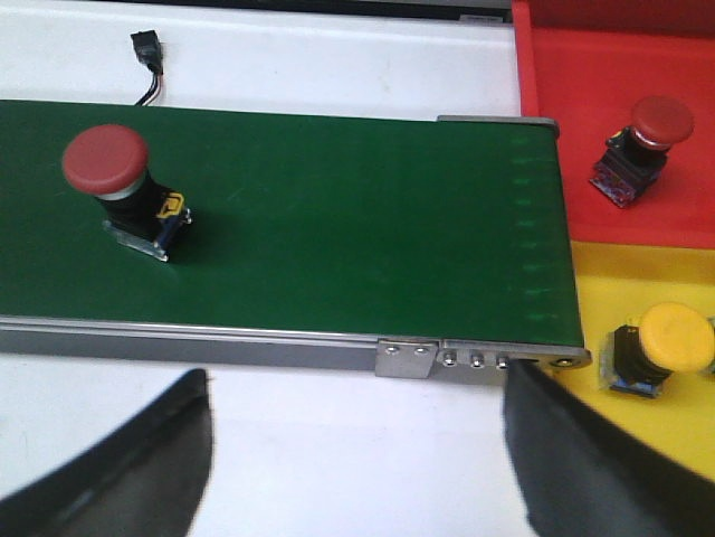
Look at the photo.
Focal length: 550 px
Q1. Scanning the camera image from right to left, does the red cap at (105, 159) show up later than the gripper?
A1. yes

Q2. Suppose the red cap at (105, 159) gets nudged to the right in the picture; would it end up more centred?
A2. yes

